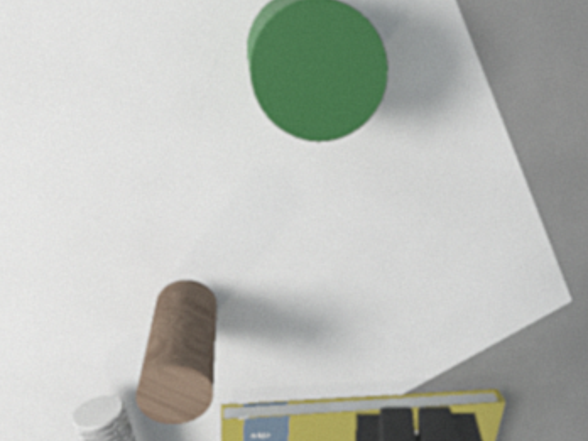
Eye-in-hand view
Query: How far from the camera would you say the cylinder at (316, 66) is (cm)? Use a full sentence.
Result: The camera depth at the cylinder at (316, 66) is 17.1 centimeters.
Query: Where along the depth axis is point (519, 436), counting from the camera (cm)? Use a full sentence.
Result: Measured from the camera, point (519, 436) is 29.4 centimeters away.
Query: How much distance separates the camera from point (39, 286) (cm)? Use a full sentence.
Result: The camera is separated from point (39, 286) by 23.5 centimeters.
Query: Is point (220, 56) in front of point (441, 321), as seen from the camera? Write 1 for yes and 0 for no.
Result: 1
